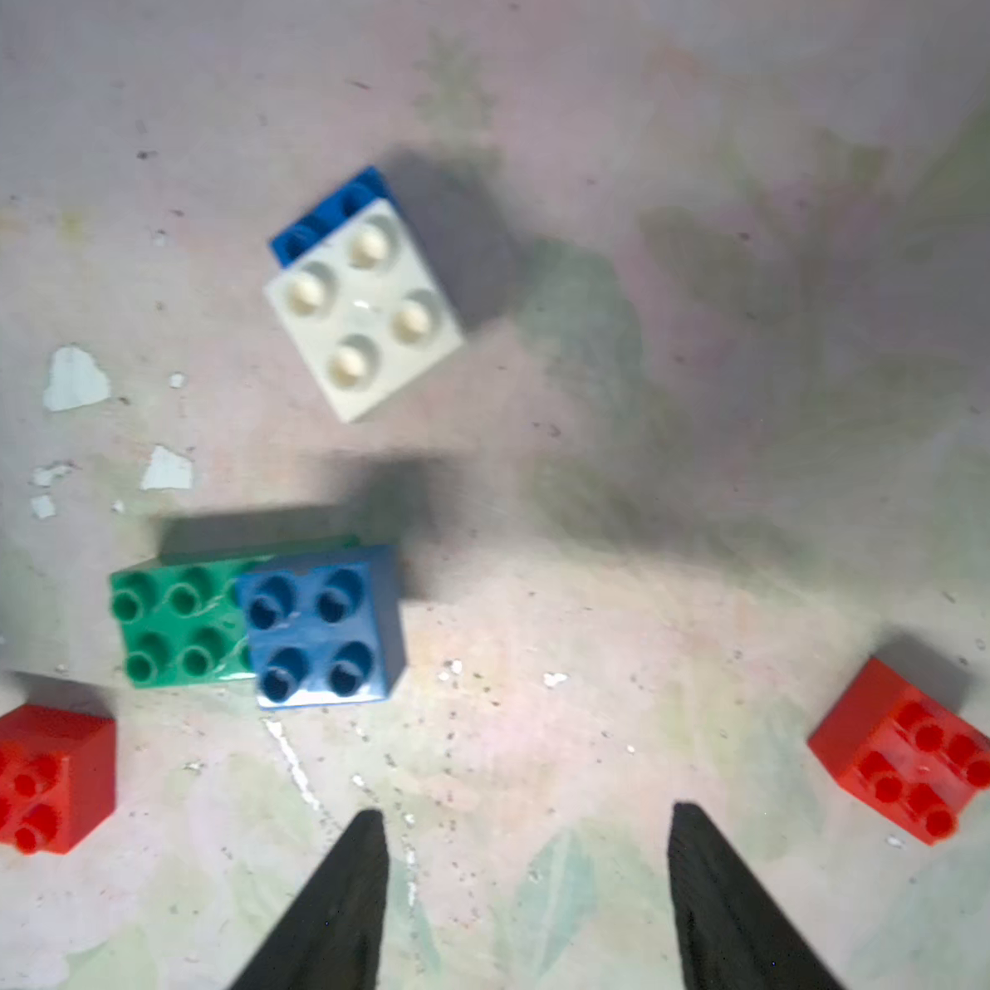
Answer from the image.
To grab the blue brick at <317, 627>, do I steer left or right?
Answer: Left.
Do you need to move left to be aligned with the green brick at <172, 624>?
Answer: Yes.
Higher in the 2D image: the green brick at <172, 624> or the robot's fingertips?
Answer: The green brick at <172, 624>.
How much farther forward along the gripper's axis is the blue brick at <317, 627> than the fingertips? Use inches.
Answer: Around 1.7 inches.
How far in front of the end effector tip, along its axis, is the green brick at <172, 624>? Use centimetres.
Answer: Around 6.2 centimetres.
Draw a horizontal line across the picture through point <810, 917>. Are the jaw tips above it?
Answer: Yes.
